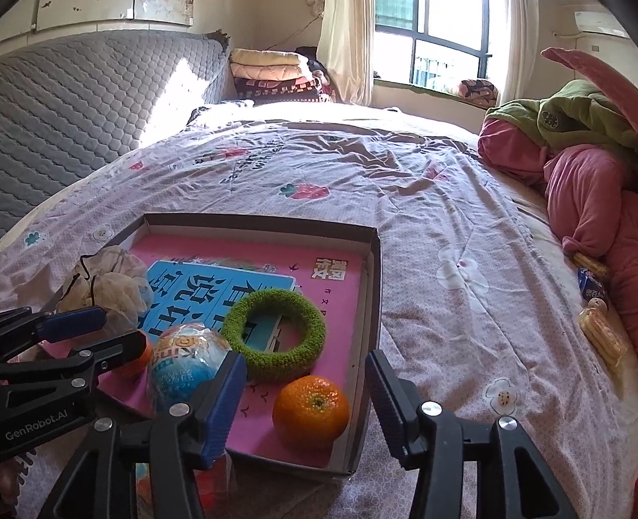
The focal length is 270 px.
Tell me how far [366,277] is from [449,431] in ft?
0.627

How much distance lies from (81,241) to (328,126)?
715 mm

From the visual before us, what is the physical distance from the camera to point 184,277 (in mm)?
248

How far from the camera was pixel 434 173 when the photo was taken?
503 millimetres

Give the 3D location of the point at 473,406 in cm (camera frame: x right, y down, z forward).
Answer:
(11.2, 10.1, 15.0)

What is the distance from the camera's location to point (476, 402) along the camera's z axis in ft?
0.502

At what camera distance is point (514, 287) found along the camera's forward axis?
255 mm

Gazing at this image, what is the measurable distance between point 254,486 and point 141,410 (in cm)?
9.2

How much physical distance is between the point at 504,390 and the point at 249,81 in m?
2.017

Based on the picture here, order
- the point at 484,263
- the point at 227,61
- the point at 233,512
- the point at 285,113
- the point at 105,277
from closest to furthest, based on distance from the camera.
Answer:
the point at 233,512 → the point at 105,277 → the point at 484,263 → the point at 285,113 → the point at 227,61

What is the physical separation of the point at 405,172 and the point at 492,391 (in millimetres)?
432

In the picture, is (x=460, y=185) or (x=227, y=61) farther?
(x=227, y=61)

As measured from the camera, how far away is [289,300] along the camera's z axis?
0.198 meters

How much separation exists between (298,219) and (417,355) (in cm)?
18.1

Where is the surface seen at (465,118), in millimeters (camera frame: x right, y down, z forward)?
(1506, -1483, 2241)

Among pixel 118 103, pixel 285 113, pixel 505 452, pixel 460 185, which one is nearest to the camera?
pixel 505 452

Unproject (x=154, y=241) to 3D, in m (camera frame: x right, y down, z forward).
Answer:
(-0.211, -0.028, 0.305)

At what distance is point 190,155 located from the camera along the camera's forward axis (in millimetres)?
570

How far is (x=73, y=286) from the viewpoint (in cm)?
14.5

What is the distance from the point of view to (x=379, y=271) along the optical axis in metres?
0.216

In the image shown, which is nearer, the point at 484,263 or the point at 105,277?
the point at 105,277

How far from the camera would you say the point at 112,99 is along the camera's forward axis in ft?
2.128

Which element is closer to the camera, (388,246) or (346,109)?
(388,246)
